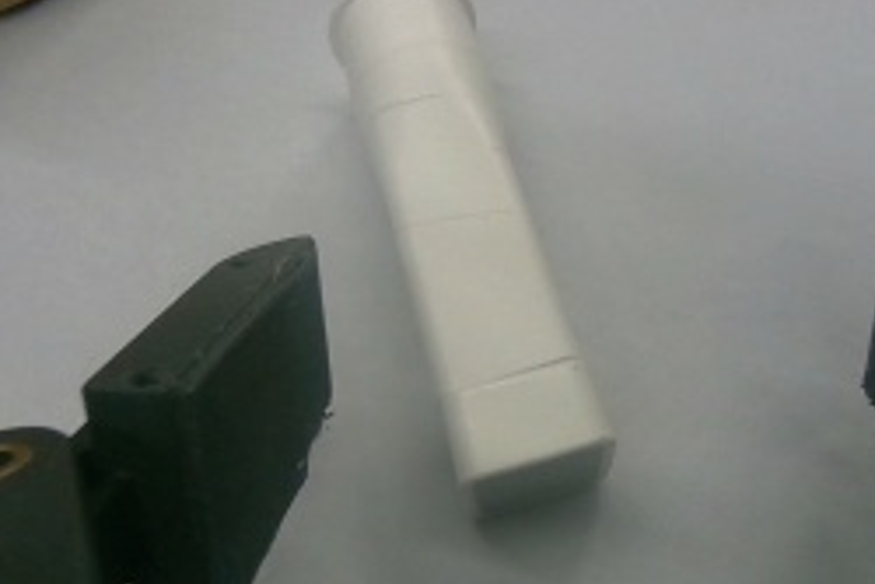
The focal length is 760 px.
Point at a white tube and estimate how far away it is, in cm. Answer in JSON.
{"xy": [526, 431], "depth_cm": 9.4}
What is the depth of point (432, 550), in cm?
10.5
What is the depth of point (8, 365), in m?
0.120
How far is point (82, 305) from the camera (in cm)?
12.6
